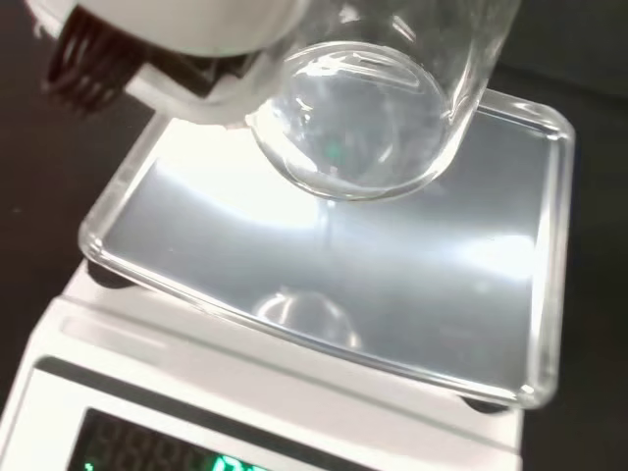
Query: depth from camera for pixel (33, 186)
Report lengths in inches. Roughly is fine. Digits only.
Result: 13
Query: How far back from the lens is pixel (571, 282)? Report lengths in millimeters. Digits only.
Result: 331
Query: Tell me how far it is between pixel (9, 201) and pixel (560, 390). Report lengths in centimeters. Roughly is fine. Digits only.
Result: 29
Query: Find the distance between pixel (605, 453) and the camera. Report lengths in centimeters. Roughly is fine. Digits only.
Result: 28
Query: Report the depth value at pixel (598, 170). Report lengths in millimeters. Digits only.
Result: 380
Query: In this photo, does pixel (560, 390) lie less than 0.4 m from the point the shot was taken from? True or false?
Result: True
